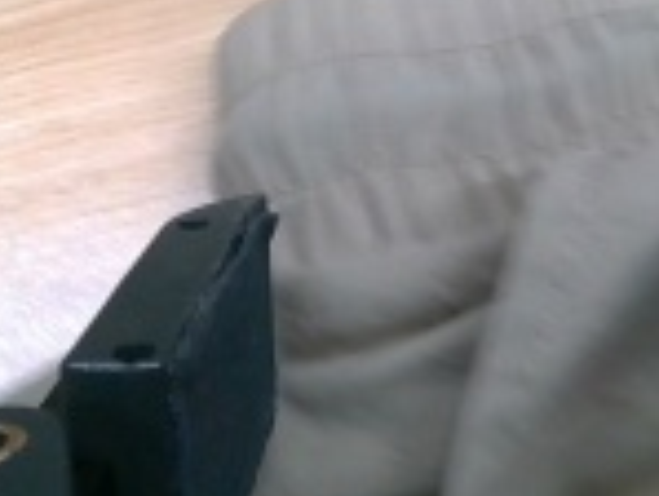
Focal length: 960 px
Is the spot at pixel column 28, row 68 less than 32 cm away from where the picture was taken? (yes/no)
Yes
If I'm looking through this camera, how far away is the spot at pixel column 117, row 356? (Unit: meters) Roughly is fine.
It's 0.07 m away.
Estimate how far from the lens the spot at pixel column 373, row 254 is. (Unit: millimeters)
It's 132 mm away.
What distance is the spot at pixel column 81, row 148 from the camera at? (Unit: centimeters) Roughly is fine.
15 cm.
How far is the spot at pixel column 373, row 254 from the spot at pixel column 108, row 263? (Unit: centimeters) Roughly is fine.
It comes to 4 cm.
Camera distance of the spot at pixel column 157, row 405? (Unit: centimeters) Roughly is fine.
Close to 7 cm.
